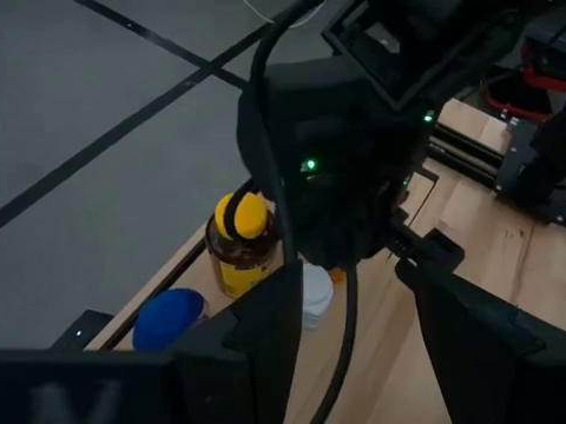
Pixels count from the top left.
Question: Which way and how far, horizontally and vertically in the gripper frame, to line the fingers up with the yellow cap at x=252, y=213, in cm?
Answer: 8.3cm left; 6.4cm down.

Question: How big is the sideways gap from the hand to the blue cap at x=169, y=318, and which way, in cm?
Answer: 15.2cm left.

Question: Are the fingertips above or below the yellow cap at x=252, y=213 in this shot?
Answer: Below.

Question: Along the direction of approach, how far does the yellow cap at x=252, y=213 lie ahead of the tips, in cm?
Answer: 23.7cm.

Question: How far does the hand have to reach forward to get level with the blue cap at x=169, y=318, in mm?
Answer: 184mm.

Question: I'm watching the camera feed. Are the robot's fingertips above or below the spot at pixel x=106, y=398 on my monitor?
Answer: Above.

